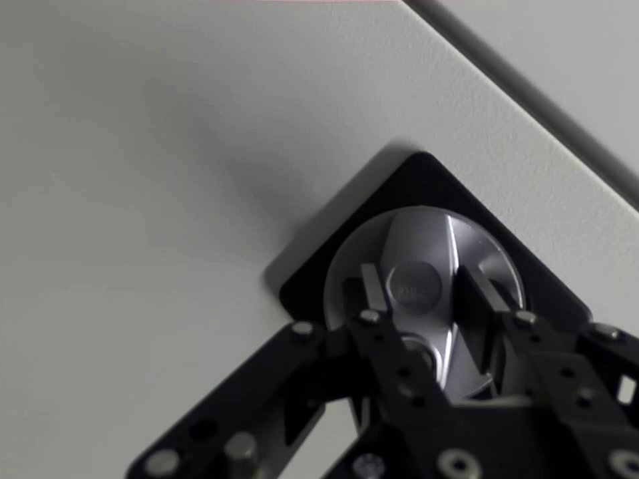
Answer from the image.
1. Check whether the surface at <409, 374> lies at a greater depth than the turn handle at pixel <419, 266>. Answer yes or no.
No.
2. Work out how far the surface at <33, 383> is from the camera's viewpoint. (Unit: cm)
26.6cm.
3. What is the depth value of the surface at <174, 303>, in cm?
22.6cm.
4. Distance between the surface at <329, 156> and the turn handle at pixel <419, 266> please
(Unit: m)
0.061m.
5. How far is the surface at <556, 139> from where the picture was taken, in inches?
6.6in.
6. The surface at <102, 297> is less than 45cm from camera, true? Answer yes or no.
Yes.
